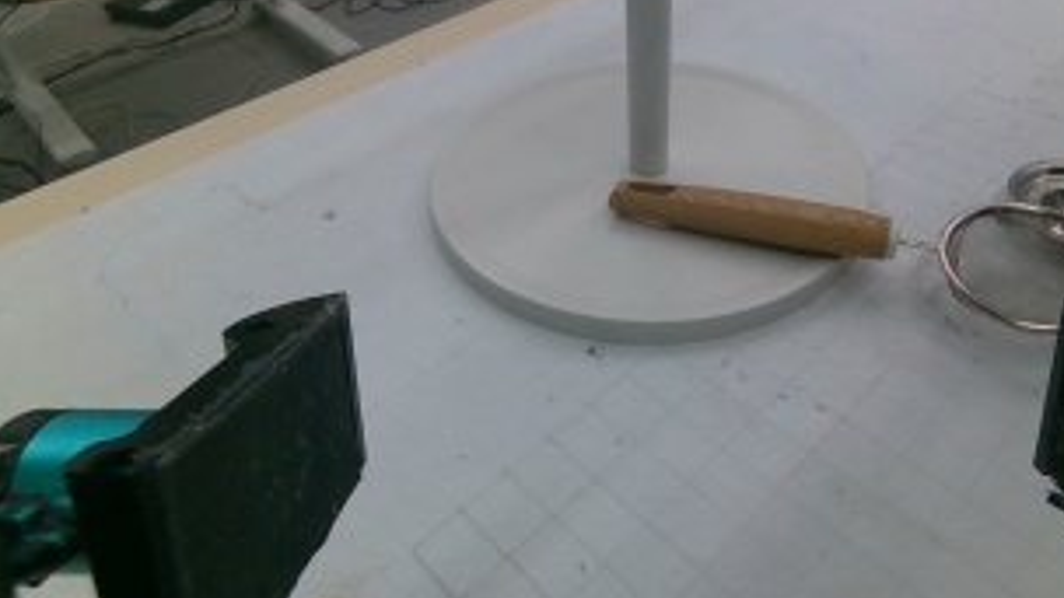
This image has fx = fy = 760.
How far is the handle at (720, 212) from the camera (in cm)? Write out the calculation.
Actual size ≈ 11.8 cm
Opposite edges: (614, 195), (894, 241)
Size in pixels = √((894 − 614)² + (241 − 195)²) = 284 px
Distance = focal length × actual size / size in pixels = 760 × 11.8 / 284 = 31.6 cm
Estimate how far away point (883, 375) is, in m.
0.289
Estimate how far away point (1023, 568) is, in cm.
23.4
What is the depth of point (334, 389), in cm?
8.5
